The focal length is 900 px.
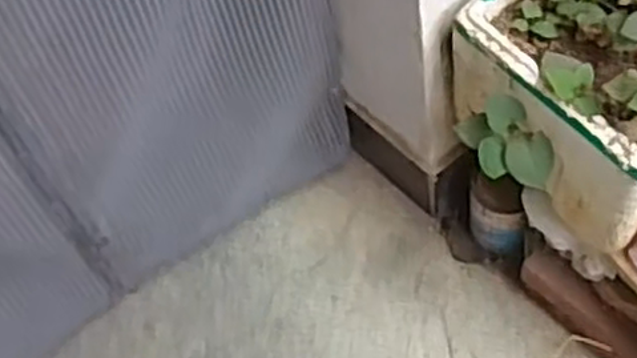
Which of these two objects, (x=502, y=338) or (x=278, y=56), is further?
(x=502, y=338)

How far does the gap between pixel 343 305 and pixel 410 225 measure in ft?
0.555

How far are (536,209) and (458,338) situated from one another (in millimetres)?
270

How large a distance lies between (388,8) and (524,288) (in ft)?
1.794

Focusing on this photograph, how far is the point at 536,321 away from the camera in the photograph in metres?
1.405

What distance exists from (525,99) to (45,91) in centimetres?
55.4

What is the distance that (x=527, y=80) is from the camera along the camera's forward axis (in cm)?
102.4

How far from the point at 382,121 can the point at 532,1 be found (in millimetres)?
407

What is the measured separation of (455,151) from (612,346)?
36.5cm

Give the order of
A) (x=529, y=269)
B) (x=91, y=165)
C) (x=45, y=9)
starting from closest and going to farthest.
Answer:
(x=45, y=9) < (x=91, y=165) < (x=529, y=269)

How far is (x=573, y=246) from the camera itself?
4.033 ft

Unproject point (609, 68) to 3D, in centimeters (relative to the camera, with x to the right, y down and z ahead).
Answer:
(35.0, -13.1, 105.3)

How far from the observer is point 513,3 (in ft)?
3.565

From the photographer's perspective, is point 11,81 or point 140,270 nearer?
point 11,81

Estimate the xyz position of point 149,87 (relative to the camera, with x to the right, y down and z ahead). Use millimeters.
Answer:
(-213, -118, 1171)

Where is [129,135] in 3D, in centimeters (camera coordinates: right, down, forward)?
(-24.7, -6.0, 122.9)

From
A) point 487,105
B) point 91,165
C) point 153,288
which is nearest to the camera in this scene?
point 487,105

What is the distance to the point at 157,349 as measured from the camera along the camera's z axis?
1480 mm

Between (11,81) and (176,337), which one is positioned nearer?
(11,81)

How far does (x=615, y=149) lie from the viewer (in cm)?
96.3

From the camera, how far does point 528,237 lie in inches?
53.39

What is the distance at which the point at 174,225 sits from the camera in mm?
1460

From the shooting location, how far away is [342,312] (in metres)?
1.468
